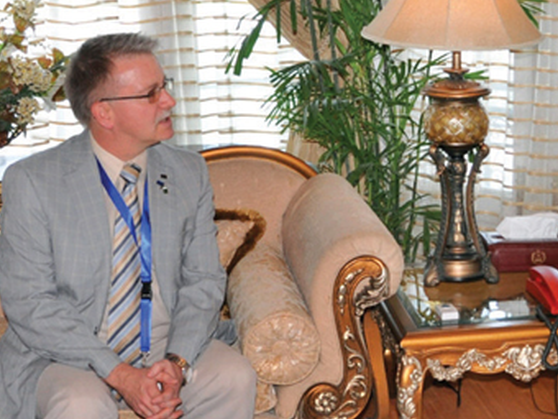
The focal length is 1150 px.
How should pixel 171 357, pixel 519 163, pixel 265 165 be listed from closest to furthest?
1. pixel 171 357
2. pixel 265 165
3. pixel 519 163

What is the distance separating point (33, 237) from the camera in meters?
2.84

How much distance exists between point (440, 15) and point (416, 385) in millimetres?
985

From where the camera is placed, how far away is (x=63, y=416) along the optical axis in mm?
2694

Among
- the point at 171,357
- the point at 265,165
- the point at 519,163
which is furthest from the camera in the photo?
the point at 519,163

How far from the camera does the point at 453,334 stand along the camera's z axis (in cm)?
291

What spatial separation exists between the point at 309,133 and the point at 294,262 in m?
0.89

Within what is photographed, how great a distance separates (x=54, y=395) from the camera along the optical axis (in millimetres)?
2722

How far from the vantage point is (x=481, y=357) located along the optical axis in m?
2.95

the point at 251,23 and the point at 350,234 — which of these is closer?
the point at 350,234

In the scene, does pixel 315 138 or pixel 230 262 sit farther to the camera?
pixel 315 138

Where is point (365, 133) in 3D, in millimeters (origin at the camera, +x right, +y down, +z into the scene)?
(297, -260, 3952)

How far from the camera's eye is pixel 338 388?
294cm

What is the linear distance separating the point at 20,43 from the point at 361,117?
3.86 feet

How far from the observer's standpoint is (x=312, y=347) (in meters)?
2.88

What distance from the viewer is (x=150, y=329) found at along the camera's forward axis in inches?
115

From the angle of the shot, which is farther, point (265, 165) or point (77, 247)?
point (265, 165)

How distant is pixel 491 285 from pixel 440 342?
1.33 ft

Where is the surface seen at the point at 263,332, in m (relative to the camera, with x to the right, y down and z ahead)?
(-0.04, 0.31, 2.88)

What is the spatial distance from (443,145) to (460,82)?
0.18 meters

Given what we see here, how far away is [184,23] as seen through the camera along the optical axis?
4.49m

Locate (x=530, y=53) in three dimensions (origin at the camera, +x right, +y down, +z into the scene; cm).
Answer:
(95, -59, 428)

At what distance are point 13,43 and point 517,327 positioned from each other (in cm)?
167
